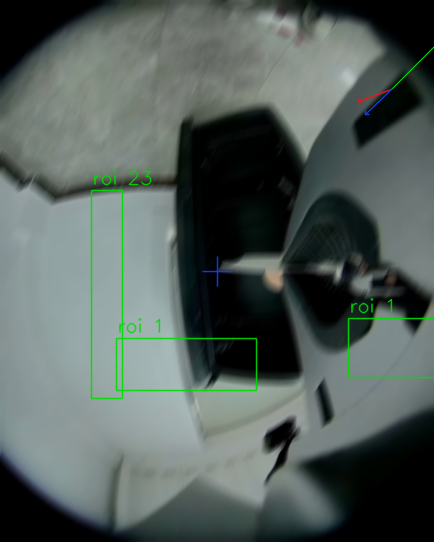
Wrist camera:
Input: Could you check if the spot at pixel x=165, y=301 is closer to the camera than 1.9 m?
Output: yes
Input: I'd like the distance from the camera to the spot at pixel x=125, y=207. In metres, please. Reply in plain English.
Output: I'd say 0.74 m.
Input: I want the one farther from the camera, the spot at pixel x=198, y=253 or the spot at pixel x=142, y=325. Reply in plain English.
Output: The spot at pixel x=142, y=325 is further away.
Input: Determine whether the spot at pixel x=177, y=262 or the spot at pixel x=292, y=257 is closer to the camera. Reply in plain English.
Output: The spot at pixel x=292, y=257 is closest.
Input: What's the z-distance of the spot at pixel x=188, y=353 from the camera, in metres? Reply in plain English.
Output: 0.35 m or so.
